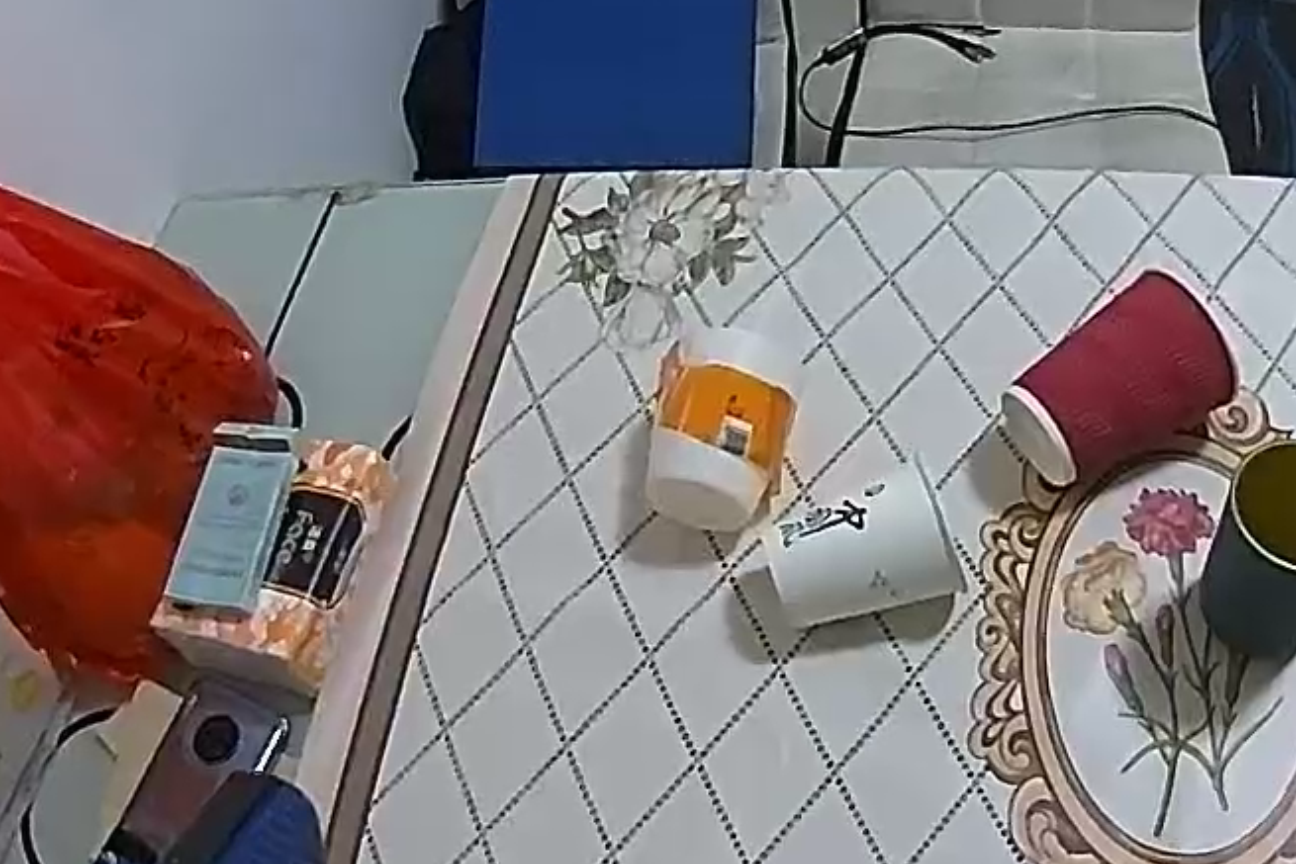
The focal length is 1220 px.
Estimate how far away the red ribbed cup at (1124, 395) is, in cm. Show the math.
True size ≈ 7.6 cm
Edges: (1072, 333), (1162, 441)
Size in the image = sqrt((1162 - 1072)^2 + (441 - 333)^2) = 141 px
Distance from the camera = focal length * true size / size in the image = 1220 * 7.6 / 141 = 65.8 cm
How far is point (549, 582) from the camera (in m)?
0.66
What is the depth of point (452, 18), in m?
1.39
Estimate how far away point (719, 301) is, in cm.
77.4
